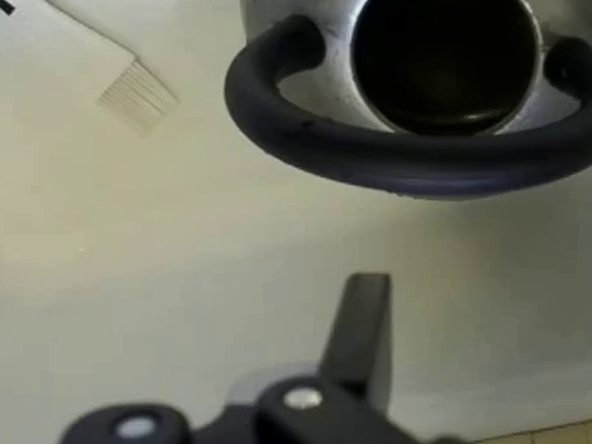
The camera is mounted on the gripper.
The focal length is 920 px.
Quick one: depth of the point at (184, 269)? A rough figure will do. Its depth is about 56 cm.
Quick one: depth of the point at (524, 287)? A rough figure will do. Its depth is about 45 cm.
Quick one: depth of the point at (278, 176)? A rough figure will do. Its depth is about 53 cm.
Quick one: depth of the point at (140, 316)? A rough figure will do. Its depth is about 54 cm.
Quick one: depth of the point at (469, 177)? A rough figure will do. Its depth is about 27 cm.
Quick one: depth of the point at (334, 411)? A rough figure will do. Its depth is about 11 cm.
